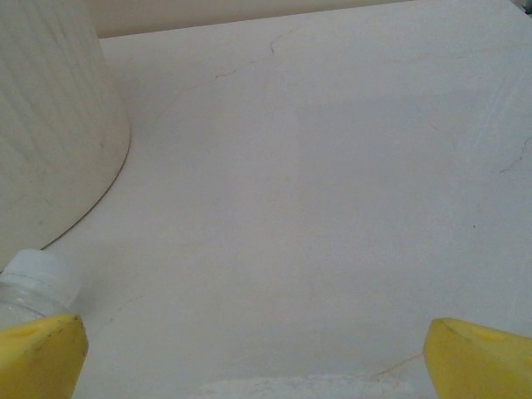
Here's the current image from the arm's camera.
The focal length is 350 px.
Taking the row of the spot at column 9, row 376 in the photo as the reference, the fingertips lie above it.
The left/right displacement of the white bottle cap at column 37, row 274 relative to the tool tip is 9.5 centimeters to the left.
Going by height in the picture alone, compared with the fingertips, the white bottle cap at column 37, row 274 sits higher.
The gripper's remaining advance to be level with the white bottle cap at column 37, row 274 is 5.1 centimeters.
